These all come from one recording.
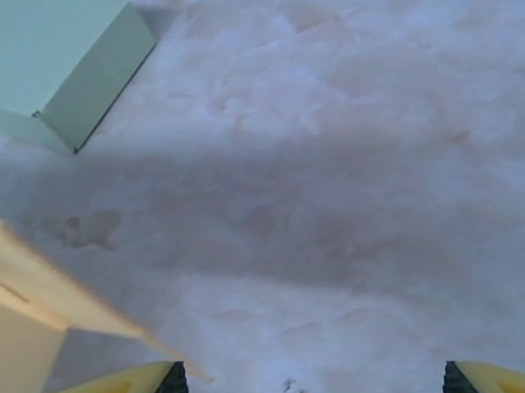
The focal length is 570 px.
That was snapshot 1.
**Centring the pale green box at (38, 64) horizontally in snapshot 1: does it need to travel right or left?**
Right.

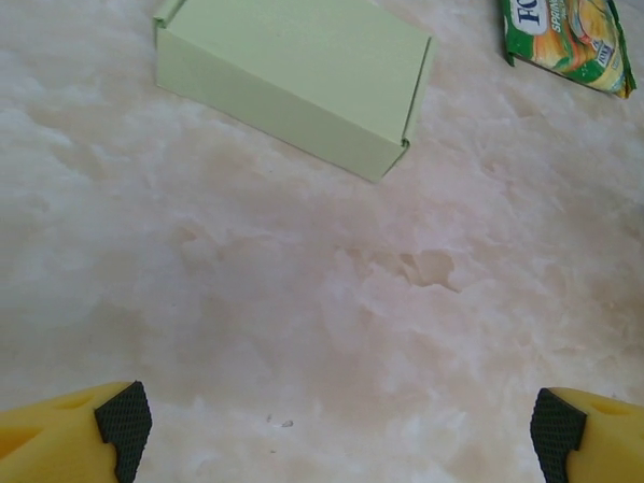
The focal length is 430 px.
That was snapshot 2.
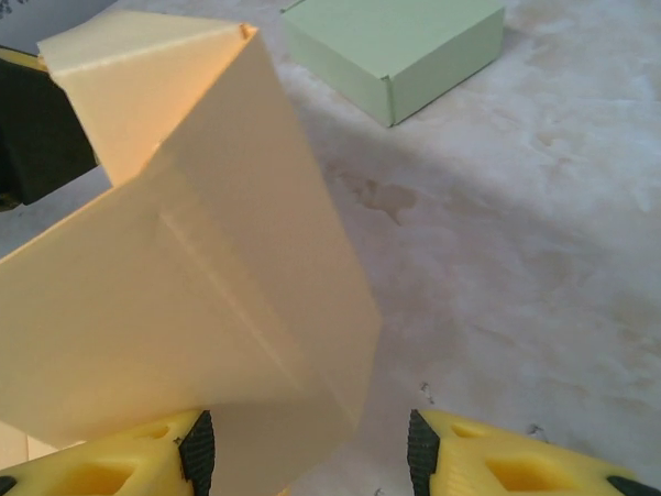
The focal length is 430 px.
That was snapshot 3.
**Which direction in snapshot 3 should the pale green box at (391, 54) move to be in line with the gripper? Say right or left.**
Left.

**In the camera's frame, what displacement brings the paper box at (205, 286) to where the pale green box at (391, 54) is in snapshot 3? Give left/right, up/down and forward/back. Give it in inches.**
Right by 3.0 inches / up by 6.0 inches / forward by 8.8 inches.

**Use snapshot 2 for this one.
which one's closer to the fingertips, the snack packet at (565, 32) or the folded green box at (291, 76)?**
The folded green box.

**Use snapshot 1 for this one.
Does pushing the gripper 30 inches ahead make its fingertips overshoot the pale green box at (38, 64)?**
Yes.

